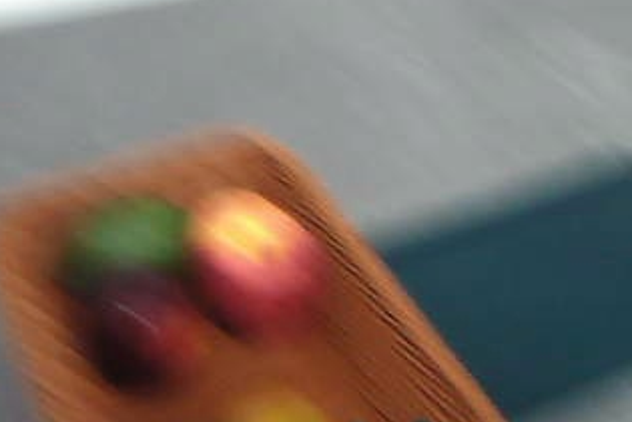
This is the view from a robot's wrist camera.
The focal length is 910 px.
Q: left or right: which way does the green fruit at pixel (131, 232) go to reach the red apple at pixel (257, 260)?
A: right
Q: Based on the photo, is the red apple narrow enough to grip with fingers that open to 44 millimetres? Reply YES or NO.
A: NO
